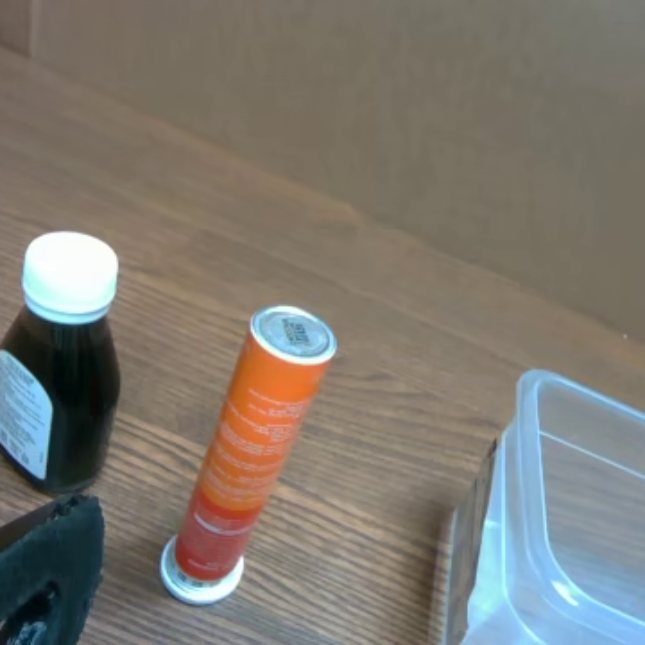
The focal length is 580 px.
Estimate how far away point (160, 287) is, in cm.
39.1
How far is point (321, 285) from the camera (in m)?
0.472
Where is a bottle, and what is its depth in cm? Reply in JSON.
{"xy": [60, 377], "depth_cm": 21.5}
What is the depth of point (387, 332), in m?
0.457
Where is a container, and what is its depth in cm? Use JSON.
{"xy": [593, 466], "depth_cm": 29.5}
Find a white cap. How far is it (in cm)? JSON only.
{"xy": [72, 260], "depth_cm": 20.5}
